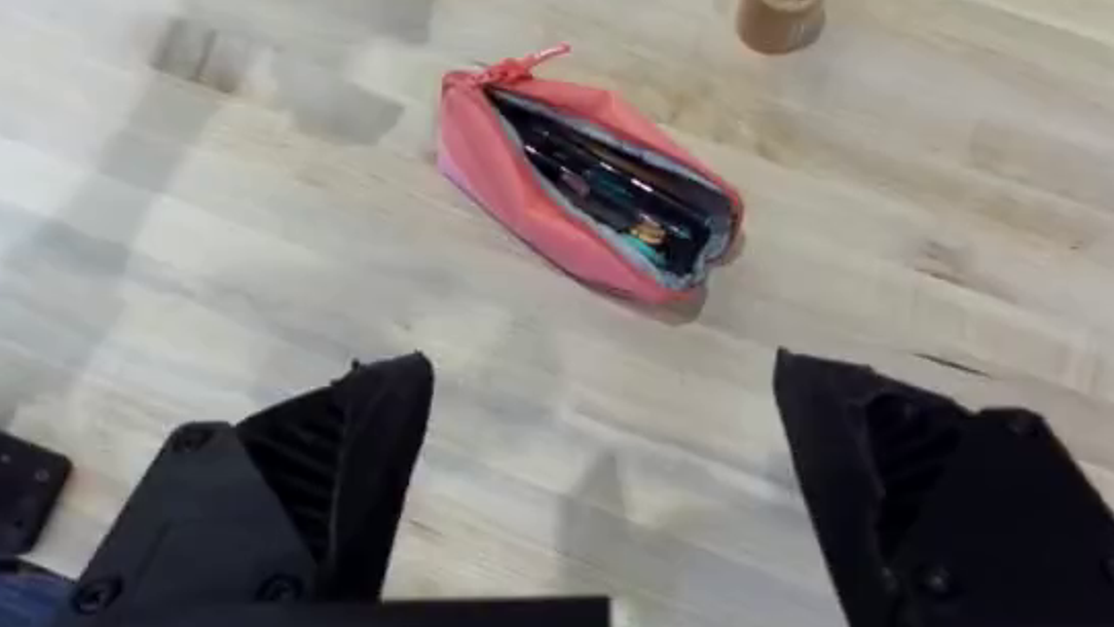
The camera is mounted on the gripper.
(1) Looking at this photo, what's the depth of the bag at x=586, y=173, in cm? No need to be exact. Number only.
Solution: 52
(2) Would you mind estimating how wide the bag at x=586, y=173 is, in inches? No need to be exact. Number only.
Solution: 5
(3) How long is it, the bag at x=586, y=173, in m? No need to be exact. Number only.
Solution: 0.21
